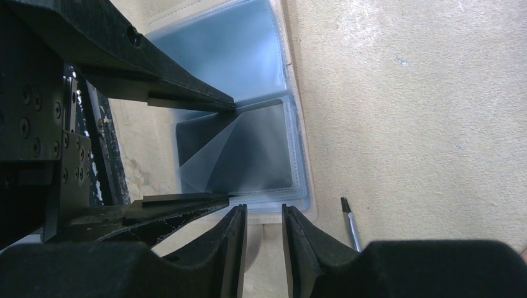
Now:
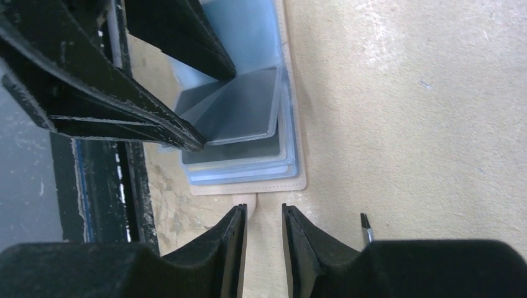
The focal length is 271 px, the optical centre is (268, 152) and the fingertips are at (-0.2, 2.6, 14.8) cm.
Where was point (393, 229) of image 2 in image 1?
[374, 212]
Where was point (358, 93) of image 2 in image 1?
[334, 73]
